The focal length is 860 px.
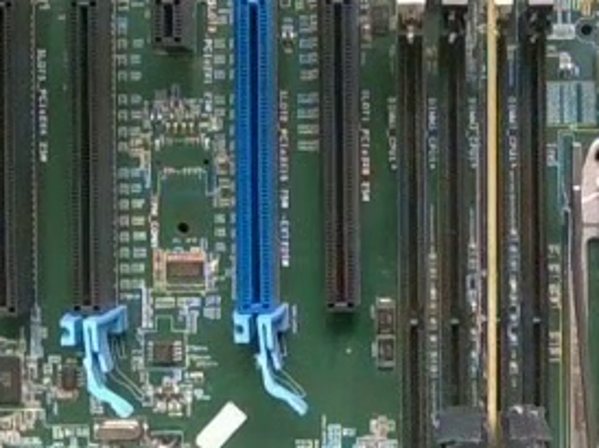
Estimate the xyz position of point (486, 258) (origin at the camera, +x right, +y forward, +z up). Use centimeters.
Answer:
(4.7, 21.6, -0.9)

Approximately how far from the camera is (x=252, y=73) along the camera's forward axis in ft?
0.704

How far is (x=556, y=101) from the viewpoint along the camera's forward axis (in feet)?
0.698

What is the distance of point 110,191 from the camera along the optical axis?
0.226 meters

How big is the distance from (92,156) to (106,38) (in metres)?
0.030

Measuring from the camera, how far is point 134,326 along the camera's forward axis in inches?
9.08

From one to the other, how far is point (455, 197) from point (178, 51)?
8.0 centimetres

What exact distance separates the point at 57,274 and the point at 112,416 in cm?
3.9

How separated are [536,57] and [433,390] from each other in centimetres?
8.8

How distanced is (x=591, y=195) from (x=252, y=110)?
0.088 m

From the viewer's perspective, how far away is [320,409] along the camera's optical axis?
0.227 m

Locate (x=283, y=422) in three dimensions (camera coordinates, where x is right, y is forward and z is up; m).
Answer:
(-0.003, 0.228, -0.050)

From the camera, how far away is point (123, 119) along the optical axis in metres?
0.226

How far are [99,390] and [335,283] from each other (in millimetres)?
60

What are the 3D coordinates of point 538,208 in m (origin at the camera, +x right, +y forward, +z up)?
(0.060, 0.213, 0.004)

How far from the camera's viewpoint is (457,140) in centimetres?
21.3

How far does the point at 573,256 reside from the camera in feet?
0.661

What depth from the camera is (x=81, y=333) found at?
8.63 inches
